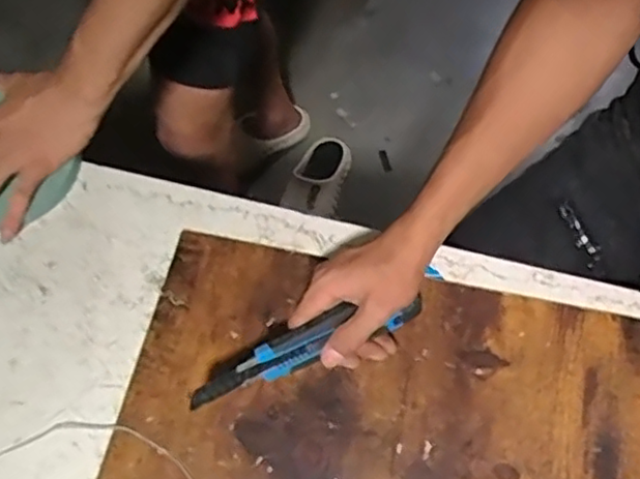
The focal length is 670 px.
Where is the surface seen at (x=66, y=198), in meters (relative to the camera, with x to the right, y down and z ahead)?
(-0.239, -0.039, 0.651)

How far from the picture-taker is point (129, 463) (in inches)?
21.76

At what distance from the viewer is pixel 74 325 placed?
23.81 inches

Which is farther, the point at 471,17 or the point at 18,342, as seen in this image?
the point at 471,17

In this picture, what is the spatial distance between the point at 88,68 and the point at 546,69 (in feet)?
1.255

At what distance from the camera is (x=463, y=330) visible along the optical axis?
573 millimetres

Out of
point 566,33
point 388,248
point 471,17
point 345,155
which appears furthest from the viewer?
point 471,17

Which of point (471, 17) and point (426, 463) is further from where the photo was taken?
point (471, 17)

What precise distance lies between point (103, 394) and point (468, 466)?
1.013ft

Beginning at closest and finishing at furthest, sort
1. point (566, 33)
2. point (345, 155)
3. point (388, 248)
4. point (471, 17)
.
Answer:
point (566, 33) < point (388, 248) < point (345, 155) < point (471, 17)

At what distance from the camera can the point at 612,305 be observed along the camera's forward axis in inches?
22.41

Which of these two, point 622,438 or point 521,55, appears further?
point 622,438

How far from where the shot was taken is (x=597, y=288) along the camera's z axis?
57.6 cm

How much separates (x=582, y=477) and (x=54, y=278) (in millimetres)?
485

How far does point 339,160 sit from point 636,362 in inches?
42.57

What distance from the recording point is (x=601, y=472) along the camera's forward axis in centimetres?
51.7

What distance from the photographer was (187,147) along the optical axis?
3.027 ft

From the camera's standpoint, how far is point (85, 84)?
1.984 ft

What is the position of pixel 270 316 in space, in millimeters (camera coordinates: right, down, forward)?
(-43, 67, 590)

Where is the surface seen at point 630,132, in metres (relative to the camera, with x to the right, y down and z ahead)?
(0.263, -0.090, 0.556)

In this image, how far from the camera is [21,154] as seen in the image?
636 millimetres

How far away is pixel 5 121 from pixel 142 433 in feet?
1.020

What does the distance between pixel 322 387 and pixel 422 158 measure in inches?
44.58
